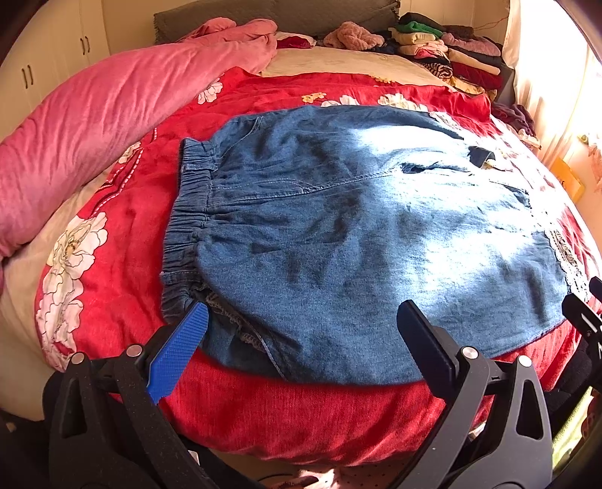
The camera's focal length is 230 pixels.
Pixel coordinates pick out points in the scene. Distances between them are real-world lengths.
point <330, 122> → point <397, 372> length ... 30.1 cm
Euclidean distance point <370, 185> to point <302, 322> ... 14.3 cm
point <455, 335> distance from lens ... 13.3 cm
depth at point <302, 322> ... 13.2 cm
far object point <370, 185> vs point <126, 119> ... Point <126, 119>
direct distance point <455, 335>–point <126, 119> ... 55.2 cm
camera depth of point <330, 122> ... 29.0 cm
